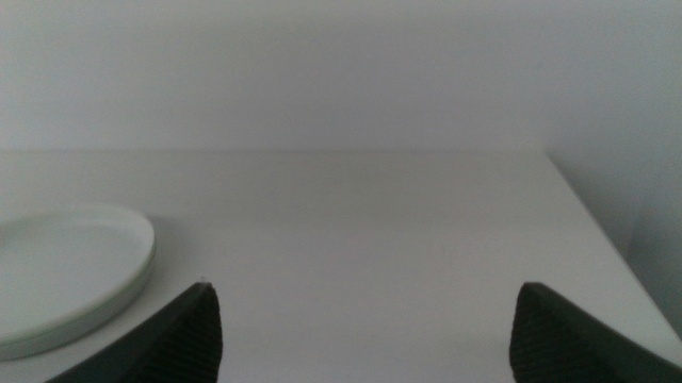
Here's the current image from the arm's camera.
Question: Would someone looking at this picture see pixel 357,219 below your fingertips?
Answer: no

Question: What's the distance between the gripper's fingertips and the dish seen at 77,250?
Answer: around 15.6 in

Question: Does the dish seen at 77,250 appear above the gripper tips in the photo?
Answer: yes

